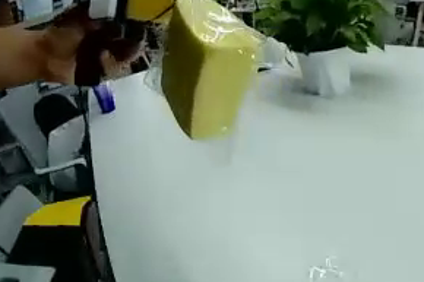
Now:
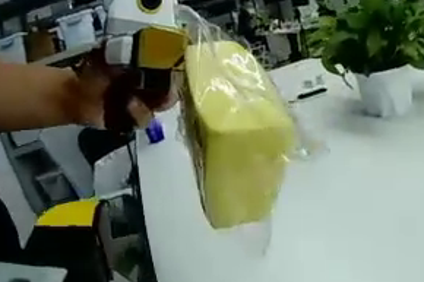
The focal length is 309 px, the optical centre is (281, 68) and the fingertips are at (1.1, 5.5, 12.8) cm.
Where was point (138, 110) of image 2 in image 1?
[108, 61]
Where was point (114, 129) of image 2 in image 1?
[81, 85]
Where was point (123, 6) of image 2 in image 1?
out of view
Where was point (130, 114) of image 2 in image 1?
[101, 64]
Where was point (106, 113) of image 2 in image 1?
[77, 65]
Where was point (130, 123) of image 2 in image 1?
[99, 74]
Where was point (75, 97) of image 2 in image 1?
[45, 55]
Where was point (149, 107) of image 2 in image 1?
[118, 59]
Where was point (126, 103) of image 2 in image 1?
[99, 54]
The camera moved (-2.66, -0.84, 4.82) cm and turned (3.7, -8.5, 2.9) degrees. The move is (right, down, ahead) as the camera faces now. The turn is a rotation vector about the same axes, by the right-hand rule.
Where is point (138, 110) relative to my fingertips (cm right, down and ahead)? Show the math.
In image 1: (108, 61)
Lens distortion: too large to triangulate
Estimated depth: about 25.9 cm
Right of the camera: about -13.1 cm
Down from the camera: about 3.9 cm
From the fingertips = (right, down, depth) - fingertips = (-13.1, 3.9, 25.9) - (1.1, 5.5, 12.8) = (-14.2, -1.6, 13.1) cm
Between the fingers? no
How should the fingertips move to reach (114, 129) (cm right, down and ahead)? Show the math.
In image 1: (81, 85)
Lens distortion: too large to triangulate
Estimated depth: about 27.2 cm
Right of the camera: about -16.6 cm
Down from the camera: about 6.1 cm
From the fingertips = (right, down, depth) - fingertips = (-16.6, 6.1, 27.2) - (1.1, 5.5, 12.8) = (-17.7, 0.6, 14.4) cm
Between the fingers? no
